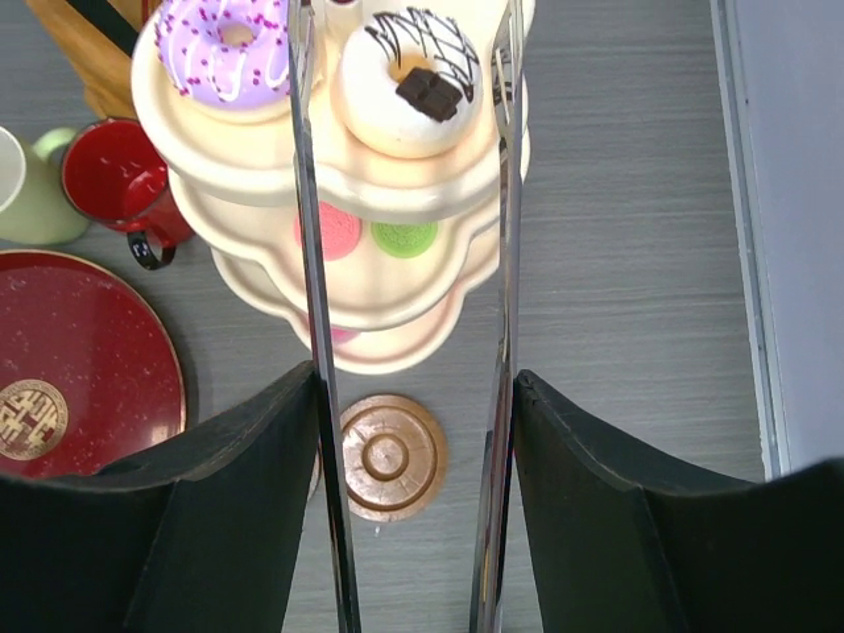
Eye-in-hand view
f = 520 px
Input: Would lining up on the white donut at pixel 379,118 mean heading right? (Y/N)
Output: N
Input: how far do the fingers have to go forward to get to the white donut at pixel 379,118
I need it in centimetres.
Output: 12.4 centimetres
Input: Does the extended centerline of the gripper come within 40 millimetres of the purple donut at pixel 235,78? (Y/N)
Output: N
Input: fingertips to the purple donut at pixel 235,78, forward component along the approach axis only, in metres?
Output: 0.128 metres
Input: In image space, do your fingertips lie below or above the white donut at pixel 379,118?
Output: below
